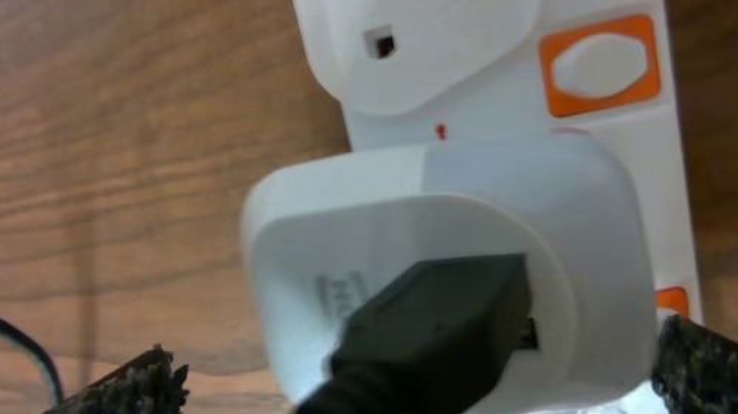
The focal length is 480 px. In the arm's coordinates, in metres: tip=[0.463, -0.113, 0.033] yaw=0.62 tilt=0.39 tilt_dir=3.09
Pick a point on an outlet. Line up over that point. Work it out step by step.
Outlet: pixel (419, 8)
Where the gripper would land: (442, 298)
Gap right in the picture ≈ 0.001 m
Gap up in the picture ≈ 0.072 m
Picture right, in the arm's axes = (cos(yaw), sin(yaw)) = (cos(0.62), sin(0.62)) = (0.814, 0.581)
Picture up, in the arm's axes = (-sin(yaw), cos(yaw)) = (-0.581, 0.814)
Move = gap right · picture right + gap up · picture up = 0.001 · (0.814, 0.581) + 0.072 · (-0.581, 0.814) = (-0.041, 0.059) m
Goal = tip + move = (0.463, -0.113) + (-0.041, 0.059) = (0.422, -0.054) m
Length of the move = √((-0.041)² + 0.059²) = 0.072 m
Lined up before the move (within 0.02 m)? 0.072 ≥ 0.02, so no
